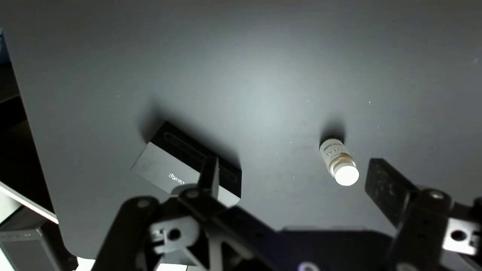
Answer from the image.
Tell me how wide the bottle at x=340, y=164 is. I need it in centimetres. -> 4.7cm
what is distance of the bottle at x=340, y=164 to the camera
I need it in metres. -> 0.493m
